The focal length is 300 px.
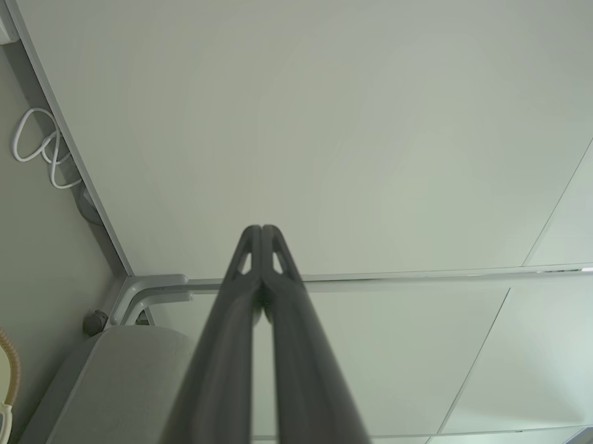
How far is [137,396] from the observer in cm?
54.1

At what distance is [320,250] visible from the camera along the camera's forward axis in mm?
867

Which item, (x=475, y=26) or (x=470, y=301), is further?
(x=470, y=301)

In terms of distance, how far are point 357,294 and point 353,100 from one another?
58.0 centimetres

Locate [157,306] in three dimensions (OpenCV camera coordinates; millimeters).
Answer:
(-472, 291, 996)

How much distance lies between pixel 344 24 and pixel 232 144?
1.057ft

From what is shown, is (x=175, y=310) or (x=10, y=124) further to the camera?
(x=175, y=310)

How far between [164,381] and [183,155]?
0.480 metres

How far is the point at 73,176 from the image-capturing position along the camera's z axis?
72.7 cm

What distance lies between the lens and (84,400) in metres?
0.527

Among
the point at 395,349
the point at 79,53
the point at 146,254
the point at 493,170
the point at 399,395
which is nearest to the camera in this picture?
the point at 79,53

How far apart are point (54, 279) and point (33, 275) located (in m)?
0.065

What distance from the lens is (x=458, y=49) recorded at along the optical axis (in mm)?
579

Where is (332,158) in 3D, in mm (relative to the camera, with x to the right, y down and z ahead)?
(83, -146, 700)

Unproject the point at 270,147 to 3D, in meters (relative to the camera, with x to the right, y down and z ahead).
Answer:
(-0.059, -0.170, 0.674)

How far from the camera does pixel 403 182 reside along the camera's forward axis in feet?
2.449

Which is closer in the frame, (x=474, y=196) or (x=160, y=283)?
(x=474, y=196)

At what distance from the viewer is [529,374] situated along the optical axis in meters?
1.244

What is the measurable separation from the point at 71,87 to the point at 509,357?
5.206 feet

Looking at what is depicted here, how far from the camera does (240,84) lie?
1.937 ft

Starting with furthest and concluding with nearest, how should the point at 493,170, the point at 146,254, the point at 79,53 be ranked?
1. the point at 146,254
2. the point at 493,170
3. the point at 79,53

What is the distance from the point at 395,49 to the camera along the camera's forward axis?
0.574 metres

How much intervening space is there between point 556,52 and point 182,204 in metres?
0.860
